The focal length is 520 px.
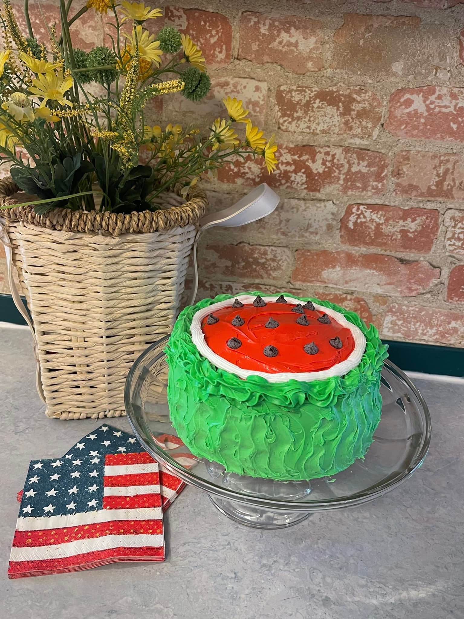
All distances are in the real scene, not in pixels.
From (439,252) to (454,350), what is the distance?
0.24 m

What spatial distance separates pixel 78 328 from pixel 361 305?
0.63m

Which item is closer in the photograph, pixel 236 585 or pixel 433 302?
pixel 236 585

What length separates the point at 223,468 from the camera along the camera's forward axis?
0.77 metres

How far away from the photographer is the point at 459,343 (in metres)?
1.19

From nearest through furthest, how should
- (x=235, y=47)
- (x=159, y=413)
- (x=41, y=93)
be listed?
(x=41, y=93) → (x=159, y=413) → (x=235, y=47)

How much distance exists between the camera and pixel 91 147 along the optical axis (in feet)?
2.92

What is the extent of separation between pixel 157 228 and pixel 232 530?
494mm

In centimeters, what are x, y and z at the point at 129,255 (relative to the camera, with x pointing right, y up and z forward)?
(-17, 9, 84)

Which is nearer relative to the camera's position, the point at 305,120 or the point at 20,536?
the point at 20,536

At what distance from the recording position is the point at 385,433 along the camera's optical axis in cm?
80

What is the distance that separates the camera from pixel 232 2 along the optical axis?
0.96 m

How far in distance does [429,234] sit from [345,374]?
0.54 meters

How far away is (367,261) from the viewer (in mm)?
1133

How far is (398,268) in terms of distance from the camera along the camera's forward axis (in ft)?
3.70

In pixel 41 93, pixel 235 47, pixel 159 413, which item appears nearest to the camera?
pixel 41 93

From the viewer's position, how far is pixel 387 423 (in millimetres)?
821

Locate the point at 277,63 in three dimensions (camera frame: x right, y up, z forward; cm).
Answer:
(9, 47, 99)

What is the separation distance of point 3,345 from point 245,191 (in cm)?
67

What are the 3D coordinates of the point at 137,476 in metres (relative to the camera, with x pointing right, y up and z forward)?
(-0.16, -0.28, 0.87)

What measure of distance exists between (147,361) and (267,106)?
56 cm

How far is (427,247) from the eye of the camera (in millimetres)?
1100

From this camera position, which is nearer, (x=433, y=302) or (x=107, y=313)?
(x=107, y=313)
